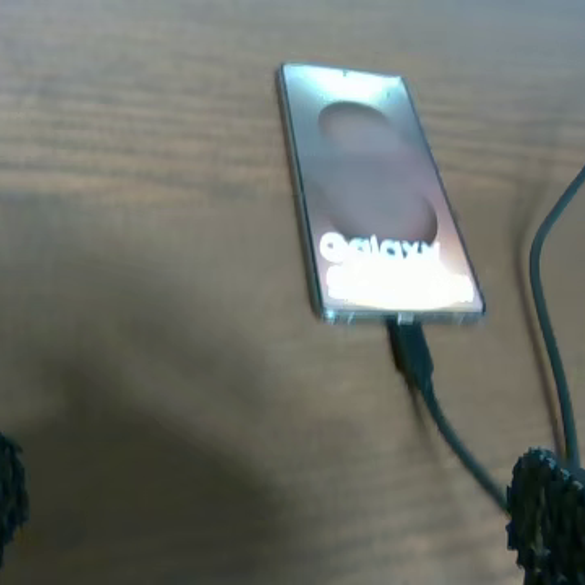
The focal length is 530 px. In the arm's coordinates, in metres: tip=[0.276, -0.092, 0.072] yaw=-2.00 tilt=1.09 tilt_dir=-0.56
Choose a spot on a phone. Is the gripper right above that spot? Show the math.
Phone: pixel (385, 252)
Where the gripper would land: (200, 553)
Gap right in the picture ≈ 0.071 m
Gap up in the picture ≈ 0.122 m
Picture right, in the arm's axes = (cos(yaw), sin(yaw)) = (cos(-2.00), sin(-2.00)) = (-0.416, -0.909)
Picture up, in the arm's axes = (-sin(yaw), cos(yaw)) = (0.909, -0.416)
Move = gap right · picture right + gap up · picture up = 0.071 · (-0.416, -0.909) + 0.122 · (0.909, -0.416) = (0.081, -0.115) m
New position = tip + move = (0.276, -0.092) + (0.081, -0.115) = (0.357, -0.207) m
Length of the move = √(0.081² + (-0.115)²) = 0.141 m
Lined up (within 0.02 m)? 0.141 ≥ 0.02, so no
